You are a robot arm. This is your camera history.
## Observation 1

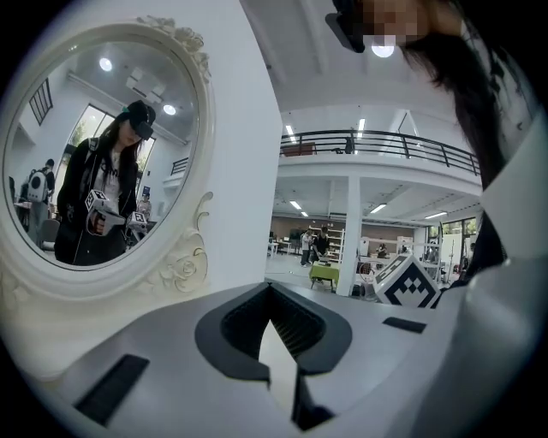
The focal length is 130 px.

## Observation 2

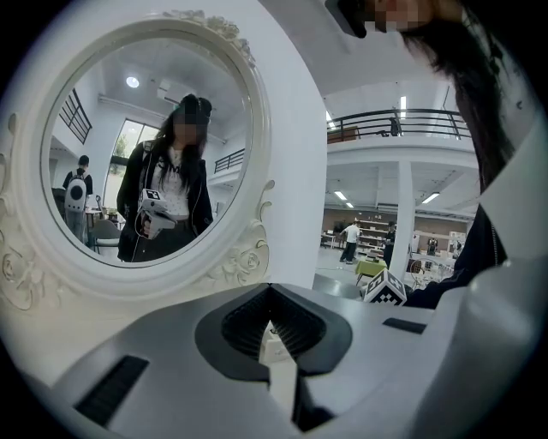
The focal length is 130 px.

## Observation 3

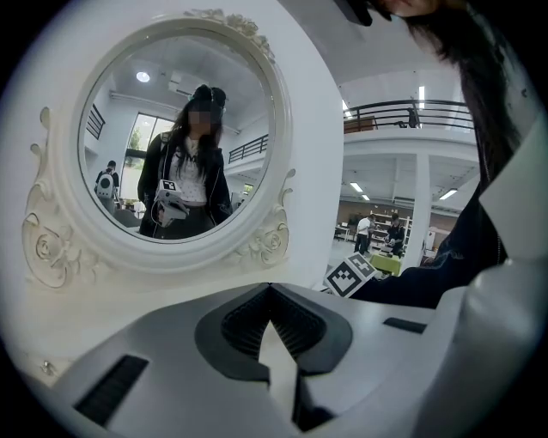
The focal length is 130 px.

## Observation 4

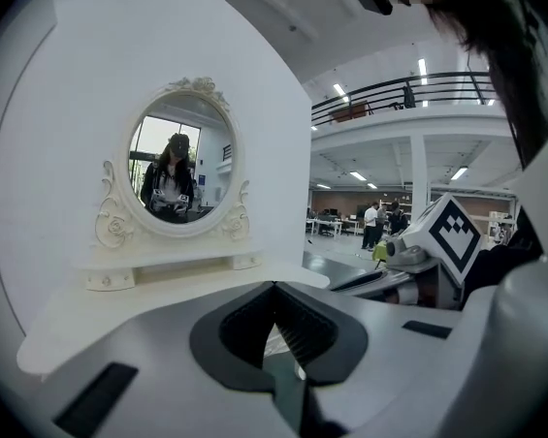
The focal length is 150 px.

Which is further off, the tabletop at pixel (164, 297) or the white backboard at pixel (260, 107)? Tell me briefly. The white backboard, I'd say.
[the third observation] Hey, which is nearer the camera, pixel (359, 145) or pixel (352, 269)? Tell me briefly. Pixel (352, 269), by the look of it.
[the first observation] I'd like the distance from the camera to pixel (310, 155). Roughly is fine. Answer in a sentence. I'd estimate 271cm.
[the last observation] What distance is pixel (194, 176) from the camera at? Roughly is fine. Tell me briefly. Depth: 58cm.
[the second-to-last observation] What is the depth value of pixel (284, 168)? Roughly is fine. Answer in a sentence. That's 36cm.
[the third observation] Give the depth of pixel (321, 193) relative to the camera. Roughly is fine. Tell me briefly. Somewhere near 60cm.
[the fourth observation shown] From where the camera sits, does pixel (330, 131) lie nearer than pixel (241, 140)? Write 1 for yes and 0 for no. 0
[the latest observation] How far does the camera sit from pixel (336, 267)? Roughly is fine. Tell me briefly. Approximately 284cm.
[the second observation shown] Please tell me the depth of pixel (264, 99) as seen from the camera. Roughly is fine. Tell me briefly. 29cm from the camera.
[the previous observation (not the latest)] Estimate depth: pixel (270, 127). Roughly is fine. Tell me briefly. Close to 34cm.
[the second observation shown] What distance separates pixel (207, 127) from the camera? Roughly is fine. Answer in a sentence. I'd say 24cm.
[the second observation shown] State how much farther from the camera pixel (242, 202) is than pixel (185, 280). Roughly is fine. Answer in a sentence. That's about 10cm.
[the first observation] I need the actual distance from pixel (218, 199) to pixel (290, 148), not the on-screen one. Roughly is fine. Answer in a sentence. They're about 329cm apart.
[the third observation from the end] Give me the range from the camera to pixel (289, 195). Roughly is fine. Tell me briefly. About 47cm from the camera.
